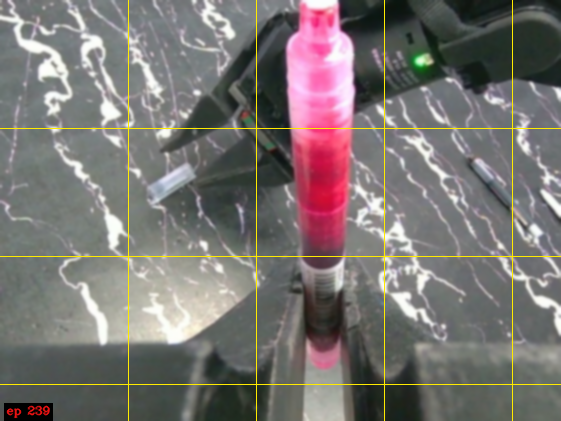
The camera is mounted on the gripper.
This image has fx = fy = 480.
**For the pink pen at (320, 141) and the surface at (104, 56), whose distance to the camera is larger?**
surface at (104, 56)

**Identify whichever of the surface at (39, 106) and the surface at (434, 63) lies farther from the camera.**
surface at (39, 106)

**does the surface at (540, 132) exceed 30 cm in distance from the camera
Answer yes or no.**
Yes.

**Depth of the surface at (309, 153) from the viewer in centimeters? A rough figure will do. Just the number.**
8

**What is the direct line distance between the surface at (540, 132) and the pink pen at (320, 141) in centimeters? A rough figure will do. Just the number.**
61

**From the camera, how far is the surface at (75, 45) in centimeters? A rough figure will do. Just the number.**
44

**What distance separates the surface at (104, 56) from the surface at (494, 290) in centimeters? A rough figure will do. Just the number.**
43

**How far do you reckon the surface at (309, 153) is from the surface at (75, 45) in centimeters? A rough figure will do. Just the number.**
43

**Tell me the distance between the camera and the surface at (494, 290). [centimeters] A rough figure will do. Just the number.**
45

